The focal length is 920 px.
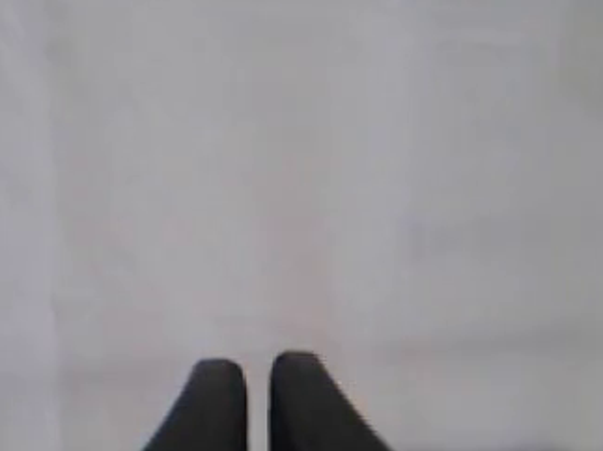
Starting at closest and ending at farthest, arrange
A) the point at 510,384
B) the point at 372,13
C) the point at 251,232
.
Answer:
the point at 372,13 < the point at 251,232 < the point at 510,384

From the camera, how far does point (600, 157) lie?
2.327 ft

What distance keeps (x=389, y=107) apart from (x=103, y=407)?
33.4 cm

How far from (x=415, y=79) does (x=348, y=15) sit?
2.69 inches

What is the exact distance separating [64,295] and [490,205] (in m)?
0.336

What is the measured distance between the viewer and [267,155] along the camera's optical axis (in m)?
0.687

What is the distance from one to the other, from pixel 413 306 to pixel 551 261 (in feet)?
0.363

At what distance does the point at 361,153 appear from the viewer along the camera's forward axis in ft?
2.273

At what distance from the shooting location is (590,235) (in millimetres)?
730

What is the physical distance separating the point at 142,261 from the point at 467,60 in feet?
0.936

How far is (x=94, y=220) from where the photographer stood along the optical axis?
69.2 centimetres

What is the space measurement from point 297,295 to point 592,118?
255mm

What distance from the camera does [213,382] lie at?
0.351 ft

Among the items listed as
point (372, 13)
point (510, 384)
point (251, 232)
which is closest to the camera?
point (372, 13)

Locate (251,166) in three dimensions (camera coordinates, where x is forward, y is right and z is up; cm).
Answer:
(68.8, -3.8, 4.4)

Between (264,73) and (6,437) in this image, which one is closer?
(264,73)

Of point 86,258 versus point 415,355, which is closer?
point 86,258

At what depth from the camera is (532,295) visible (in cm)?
74.4

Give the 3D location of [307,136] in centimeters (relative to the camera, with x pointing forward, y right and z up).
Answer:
(68.5, 0.4, 6.6)

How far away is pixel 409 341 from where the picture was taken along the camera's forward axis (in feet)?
2.461

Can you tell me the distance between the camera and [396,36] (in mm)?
665

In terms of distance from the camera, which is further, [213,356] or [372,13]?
[213,356]

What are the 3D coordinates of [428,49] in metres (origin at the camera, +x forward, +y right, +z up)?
(0.671, 0.091, 0.127)
